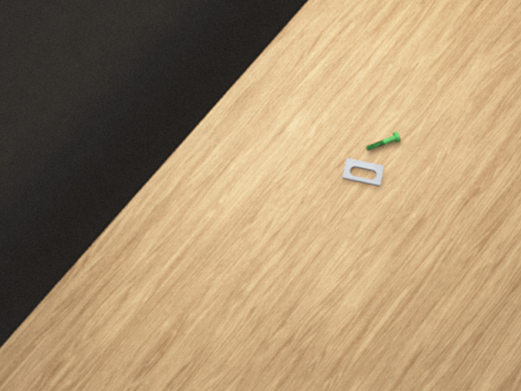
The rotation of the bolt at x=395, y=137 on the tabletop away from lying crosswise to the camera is 20 deg.
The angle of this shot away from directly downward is 14 deg.
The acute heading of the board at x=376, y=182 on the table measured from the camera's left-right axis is 14 deg.
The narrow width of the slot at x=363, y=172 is 2.1 centimetres.
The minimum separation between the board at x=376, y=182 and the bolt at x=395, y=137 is 2.3 centimetres.
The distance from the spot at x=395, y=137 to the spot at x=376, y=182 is 10.2 centimetres.
